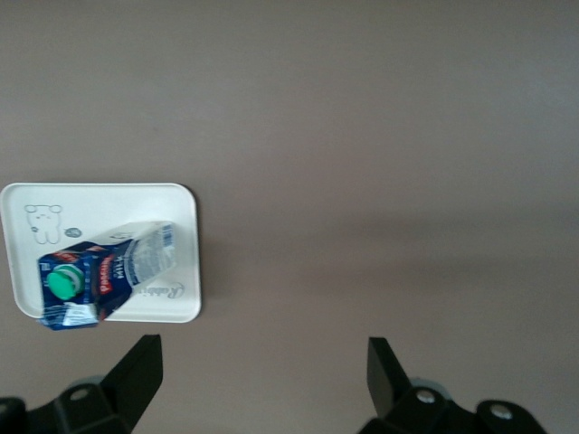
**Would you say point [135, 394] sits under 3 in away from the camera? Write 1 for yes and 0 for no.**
0

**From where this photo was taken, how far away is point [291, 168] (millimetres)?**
Around 510 mm.

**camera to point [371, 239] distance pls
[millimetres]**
Estimated at 520 mm.

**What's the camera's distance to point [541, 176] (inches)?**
Approximately 19.2 in.

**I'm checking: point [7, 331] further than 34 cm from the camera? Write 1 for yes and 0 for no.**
1

